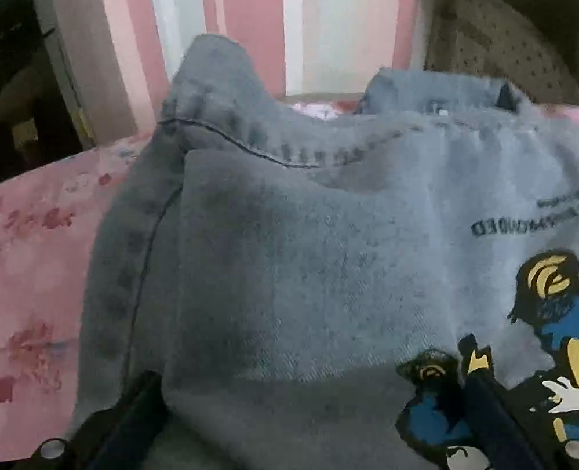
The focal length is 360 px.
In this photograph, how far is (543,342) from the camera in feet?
0.341

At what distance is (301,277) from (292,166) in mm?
62

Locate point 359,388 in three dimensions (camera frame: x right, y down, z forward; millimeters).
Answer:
(20, 44, 94)

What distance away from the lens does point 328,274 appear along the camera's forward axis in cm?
11.0

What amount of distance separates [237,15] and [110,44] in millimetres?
249

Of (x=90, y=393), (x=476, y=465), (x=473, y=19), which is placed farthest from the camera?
(x=473, y=19)

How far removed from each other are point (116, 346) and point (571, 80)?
0.580 metres

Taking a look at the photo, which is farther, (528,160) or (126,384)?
(528,160)

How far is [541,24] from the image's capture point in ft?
1.212

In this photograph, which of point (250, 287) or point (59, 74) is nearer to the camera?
point (250, 287)

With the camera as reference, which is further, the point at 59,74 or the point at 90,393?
the point at 59,74

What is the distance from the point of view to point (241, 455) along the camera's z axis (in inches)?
3.28

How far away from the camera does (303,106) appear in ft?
0.904

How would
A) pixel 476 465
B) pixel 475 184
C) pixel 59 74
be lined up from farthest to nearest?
pixel 59 74
pixel 475 184
pixel 476 465

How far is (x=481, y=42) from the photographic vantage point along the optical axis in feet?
1.765

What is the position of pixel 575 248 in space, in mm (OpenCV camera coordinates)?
(129, 2, 124)

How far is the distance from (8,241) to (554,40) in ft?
2.199

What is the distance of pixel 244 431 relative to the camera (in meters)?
0.087

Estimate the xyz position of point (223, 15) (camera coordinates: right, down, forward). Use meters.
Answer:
(-0.130, -0.420, 0.584)

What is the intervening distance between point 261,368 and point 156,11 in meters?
0.683

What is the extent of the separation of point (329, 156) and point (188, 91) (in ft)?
0.227

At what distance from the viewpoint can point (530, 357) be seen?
0.102 m

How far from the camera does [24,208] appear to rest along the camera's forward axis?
224 millimetres
